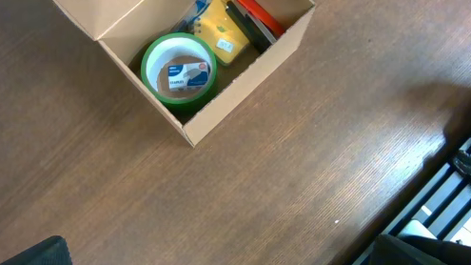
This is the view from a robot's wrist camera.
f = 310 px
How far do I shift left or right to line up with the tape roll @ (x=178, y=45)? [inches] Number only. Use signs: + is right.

-2.3

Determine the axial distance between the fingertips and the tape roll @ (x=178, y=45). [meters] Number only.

0.326

